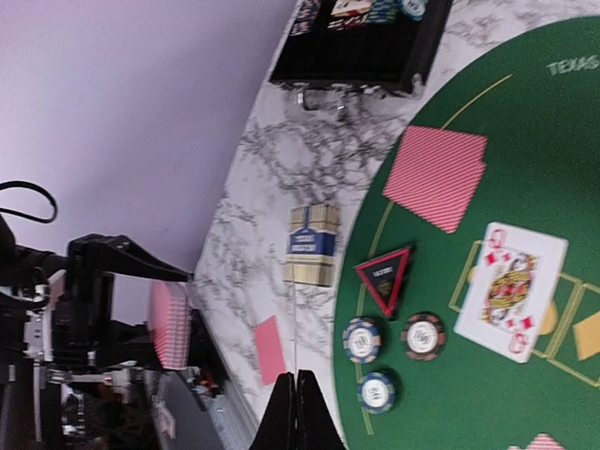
Farther one, the surface at x=547, y=191 or the surface at x=190, y=360? Tell me briefly.

The surface at x=190, y=360 lies farther out.

Farther one, the surface at x=402, y=37 or the surface at x=218, y=100? Tell me briefly.

The surface at x=218, y=100 lies farther out.

Farther one, the surface at x=289, y=88 or the surface at x=421, y=63? Tell me briefly.

The surface at x=289, y=88 lies farther out.

The surface at x=547, y=191 to the surface at x=190, y=360, how far, in cm? Tell me briefly.

Approximately 59.3 cm.

What depth would a depth sensor at the camera report for the surface at x=456, y=331, in cm? Tell me briefly.

That's 21.8 cm.

Kindly provide the distance between the surface at x=421, y=63 and the surface at x=289, y=88. Report lengths in cm. Tell me briefly.

They're about 24.8 cm apart.

Judging from the image, how far is the surface at x=456, y=331 from the surface at x=218, y=100, in cm? Tell me briefly.

Around 58.8 cm, point to point.

